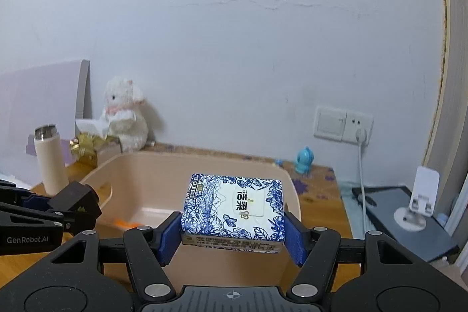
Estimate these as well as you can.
1. Between the blue-and-white patterned box near x=229, y=212 and the white stand near x=407, y=220, what's closest to the camera? Tell me briefly.
The blue-and-white patterned box, by the look of it.
2. How wide is the blue-and-white patterned box near x=229, y=212 from the gripper's point of view? Answer in a sentence.
That'd be about 2.2 inches.
3. What's the depth to the white plush toy near x=122, y=114? Tell me briefly.
Close to 26.0 inches.
